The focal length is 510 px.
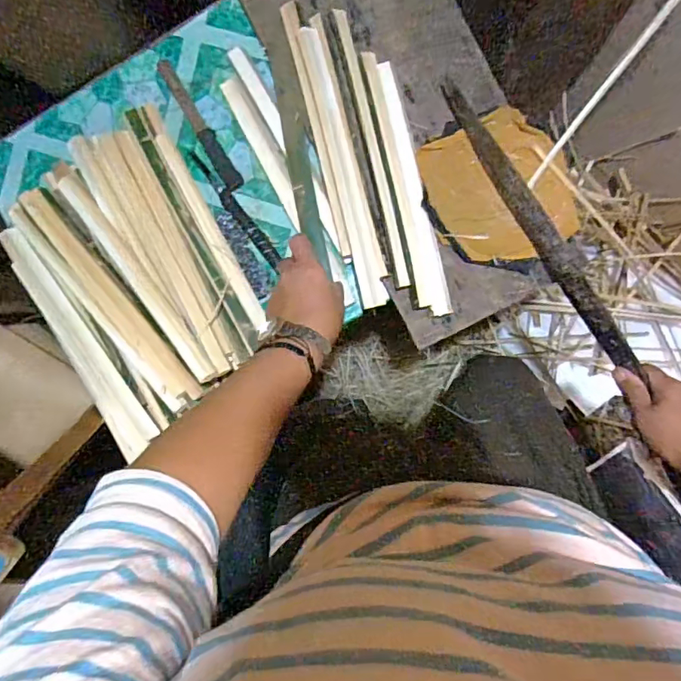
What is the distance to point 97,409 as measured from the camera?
0.622 meters

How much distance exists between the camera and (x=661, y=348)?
849mm

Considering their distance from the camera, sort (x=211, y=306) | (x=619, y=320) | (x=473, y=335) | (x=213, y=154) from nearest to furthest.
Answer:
(x=211, y=306) < (x=213, y=154) < (x=619, y=320) < (x=473, y=335)

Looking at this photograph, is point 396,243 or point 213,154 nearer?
point 396,243

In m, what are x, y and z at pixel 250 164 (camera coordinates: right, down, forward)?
(-0.109, -0.212, 0.614)

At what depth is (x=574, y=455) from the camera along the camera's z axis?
20.68 inches

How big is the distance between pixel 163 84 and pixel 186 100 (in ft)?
0.115

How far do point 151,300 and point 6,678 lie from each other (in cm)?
38.9

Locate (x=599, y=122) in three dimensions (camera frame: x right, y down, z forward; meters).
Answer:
(0.376, -0.316, 0.746)

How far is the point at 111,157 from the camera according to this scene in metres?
0.577

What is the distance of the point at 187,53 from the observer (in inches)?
24.29

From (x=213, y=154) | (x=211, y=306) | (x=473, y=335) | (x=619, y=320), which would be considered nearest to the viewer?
(x=211, y=306)

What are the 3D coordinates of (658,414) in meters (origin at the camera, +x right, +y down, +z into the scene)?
(0.304, 0.070, 0.493)

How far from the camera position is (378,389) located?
1.001 metres

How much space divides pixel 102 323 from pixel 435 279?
37.5cm

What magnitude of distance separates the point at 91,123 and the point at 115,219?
0.161 m

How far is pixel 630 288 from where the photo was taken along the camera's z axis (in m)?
0.798

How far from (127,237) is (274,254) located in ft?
0.533

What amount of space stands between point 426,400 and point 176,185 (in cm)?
58.5

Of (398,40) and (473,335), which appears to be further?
(473,335)

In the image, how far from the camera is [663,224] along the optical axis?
78.9cm

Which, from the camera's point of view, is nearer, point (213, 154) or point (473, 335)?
point (213, 154)

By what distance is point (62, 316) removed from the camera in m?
0.597
